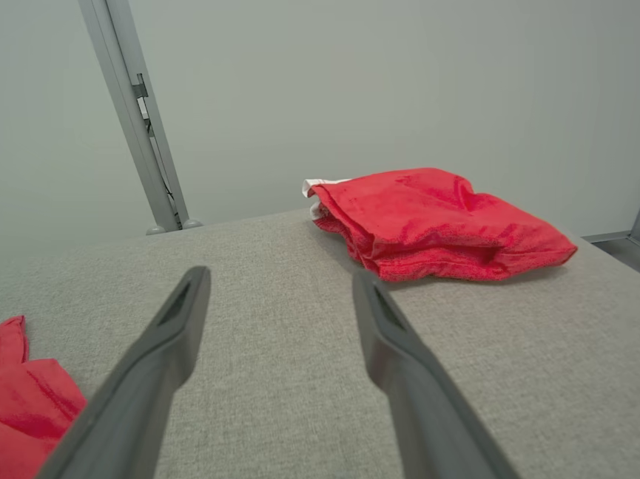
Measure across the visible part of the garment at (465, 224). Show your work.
Real span ≈ 17.3 cm
Edge pixels: (318, 226), (546, 223)
Span in pixels = √((546 − 318)² + (226 − 223)²) = 228 px
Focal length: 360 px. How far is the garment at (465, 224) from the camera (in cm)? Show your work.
Distance from the camera = focal length × real span ÷ span in pixels = 360 × 17.3 ÷ 228 = 27.3 cm
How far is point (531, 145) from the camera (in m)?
0.665
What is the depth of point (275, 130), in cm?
61.3
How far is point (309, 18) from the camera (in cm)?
53.3
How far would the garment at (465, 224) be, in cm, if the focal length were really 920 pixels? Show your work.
Distance from the camera = focal length × real span ÷ span in pixels = 920 × 17.3 ÷ 228 = 69.8 cm
